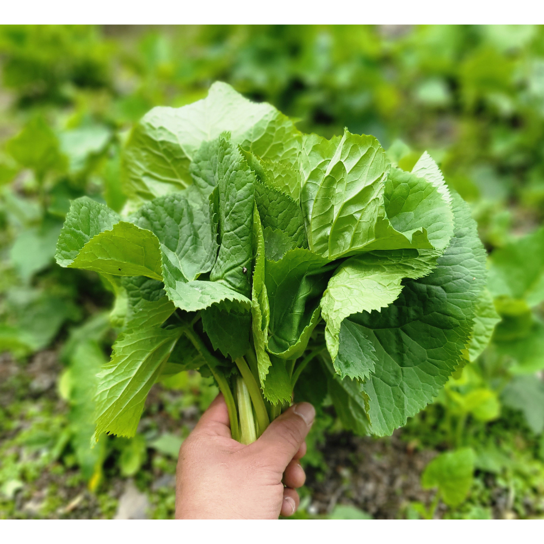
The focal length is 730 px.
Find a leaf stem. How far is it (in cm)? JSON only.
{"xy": [218, 378], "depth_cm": 51.8}
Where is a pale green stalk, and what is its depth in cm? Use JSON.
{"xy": [254, 395], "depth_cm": 51.2}
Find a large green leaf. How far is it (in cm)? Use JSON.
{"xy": [424, 329], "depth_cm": 48.0}
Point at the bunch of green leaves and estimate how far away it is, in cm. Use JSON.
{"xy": [278, 266], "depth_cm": 46.1}
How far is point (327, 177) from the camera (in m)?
0.477
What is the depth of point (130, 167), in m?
0.567
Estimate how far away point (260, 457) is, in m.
0.497
